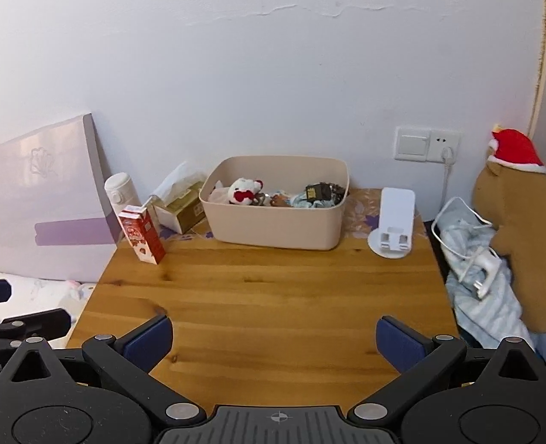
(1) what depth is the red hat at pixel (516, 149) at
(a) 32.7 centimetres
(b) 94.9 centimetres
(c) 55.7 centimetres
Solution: c
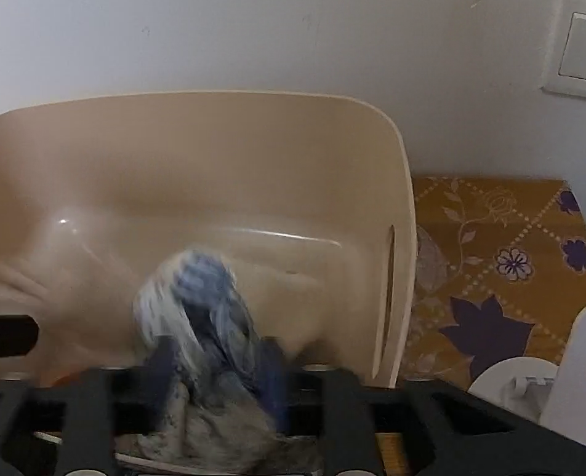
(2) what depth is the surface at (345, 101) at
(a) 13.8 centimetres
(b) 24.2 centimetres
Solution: b
